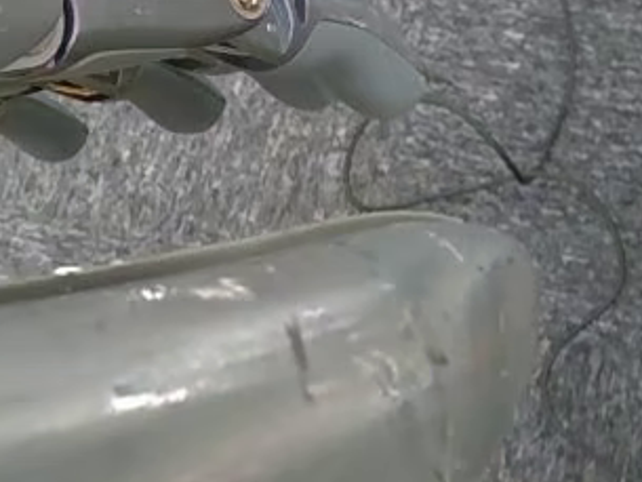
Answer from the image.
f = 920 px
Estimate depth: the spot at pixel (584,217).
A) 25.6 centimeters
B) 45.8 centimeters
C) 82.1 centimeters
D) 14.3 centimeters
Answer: C
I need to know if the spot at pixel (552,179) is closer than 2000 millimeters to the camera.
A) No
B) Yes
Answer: B
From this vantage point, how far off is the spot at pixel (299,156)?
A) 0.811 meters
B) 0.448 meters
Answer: A
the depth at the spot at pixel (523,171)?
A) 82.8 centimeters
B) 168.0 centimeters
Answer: A
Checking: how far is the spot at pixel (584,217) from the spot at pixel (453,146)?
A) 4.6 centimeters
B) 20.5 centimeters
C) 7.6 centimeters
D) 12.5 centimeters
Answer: D
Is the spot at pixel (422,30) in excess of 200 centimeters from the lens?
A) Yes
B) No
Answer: B
